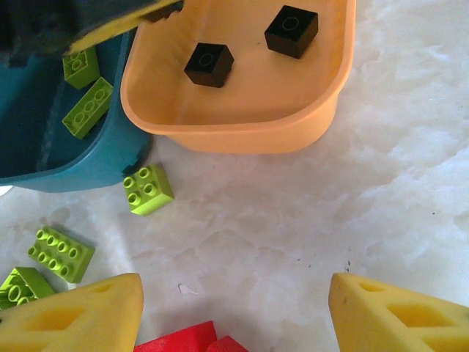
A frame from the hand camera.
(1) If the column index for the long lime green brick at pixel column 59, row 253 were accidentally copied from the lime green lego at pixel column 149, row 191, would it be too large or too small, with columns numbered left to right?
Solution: too large
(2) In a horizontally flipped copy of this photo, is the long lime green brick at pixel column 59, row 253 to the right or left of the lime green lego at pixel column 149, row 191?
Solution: right
